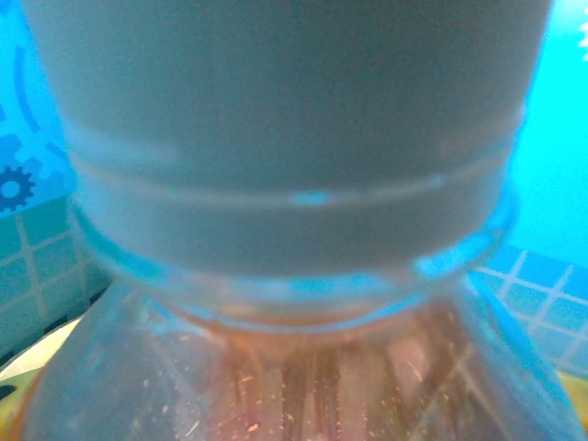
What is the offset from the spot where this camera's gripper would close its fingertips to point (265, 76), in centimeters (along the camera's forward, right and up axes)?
(3.5, -1.1, 8.6)

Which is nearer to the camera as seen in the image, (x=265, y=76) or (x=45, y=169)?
(x=265, y=76)

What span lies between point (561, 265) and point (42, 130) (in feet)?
1.359

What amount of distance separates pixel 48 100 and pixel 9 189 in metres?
0.062

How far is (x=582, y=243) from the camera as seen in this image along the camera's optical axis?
0.291 m

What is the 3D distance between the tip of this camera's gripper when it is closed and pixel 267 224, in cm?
6.6

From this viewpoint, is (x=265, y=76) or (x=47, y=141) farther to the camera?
(x=47, y=141)

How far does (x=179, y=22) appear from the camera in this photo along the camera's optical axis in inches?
4.73

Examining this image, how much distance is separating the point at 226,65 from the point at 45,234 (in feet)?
0.699

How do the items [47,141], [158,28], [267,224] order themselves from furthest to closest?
[47,141] → [267,224] → [158,28]

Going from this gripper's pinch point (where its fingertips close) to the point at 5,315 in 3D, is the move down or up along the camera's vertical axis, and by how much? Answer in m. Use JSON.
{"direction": "down", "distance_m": 0.033}

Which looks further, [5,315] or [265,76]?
[5,315]

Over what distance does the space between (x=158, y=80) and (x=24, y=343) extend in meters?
0.252

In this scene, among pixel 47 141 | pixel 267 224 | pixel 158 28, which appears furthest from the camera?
pixel 47 141

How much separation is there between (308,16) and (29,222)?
0.769ft

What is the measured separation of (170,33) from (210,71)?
1.8cm

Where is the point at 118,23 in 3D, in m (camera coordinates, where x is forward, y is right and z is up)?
(0.125, -0.062, 0.069)

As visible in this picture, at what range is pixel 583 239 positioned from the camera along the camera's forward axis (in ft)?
0.950

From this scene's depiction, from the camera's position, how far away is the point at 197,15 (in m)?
0.118

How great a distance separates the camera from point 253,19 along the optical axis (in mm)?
119

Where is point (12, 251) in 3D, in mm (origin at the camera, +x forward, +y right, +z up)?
(239, -190, -21)

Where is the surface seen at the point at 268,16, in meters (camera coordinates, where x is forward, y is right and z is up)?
(0.119, -0.008, 0.068)

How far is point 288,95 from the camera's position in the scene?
0.434 ft

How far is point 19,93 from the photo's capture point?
215 millimetres

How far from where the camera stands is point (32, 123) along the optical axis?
0.227 meters

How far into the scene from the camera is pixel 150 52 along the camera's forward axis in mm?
128
